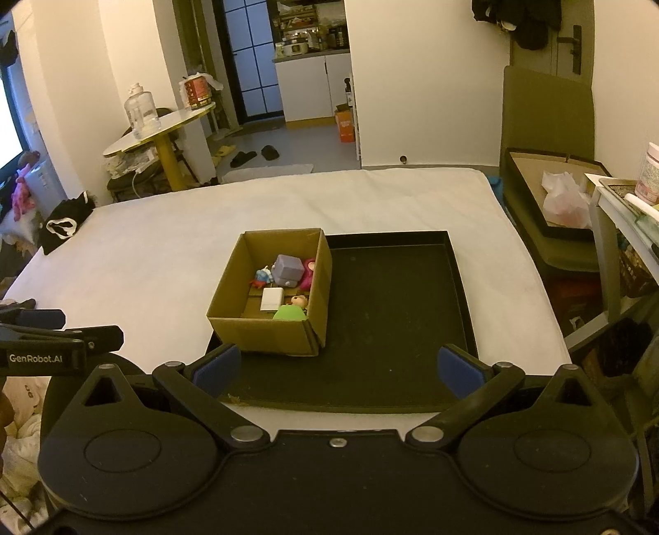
I need the actual distance from pixel <195, 143> to the box at <268, 304>, not the on-screen one. [m] Just the number. -> 1.7
